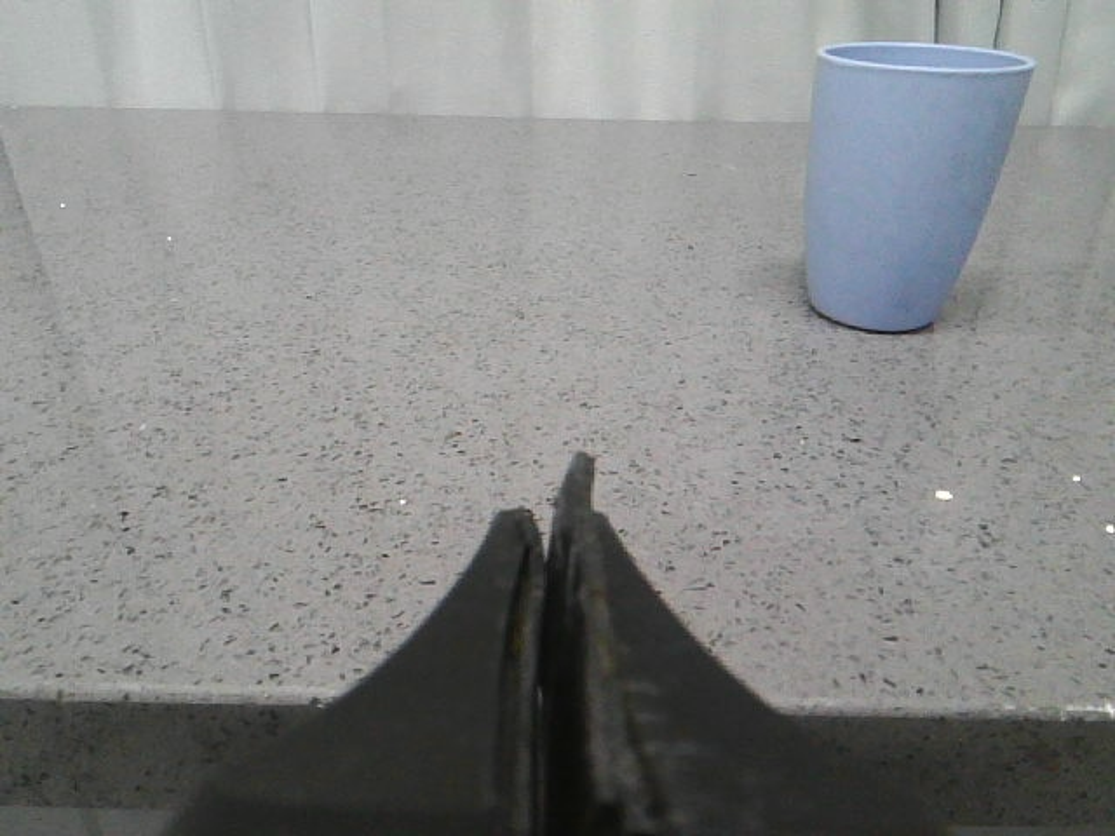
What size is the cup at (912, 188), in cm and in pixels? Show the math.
Physical span ≈ 12.2 cm
Endpoints: (898, 331), (927, 43)
Span in pixels = √((927 - 898)² + (331 - 43)²) = 289 px
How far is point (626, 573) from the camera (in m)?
0.10
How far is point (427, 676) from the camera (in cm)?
7.5
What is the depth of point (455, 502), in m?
0.25
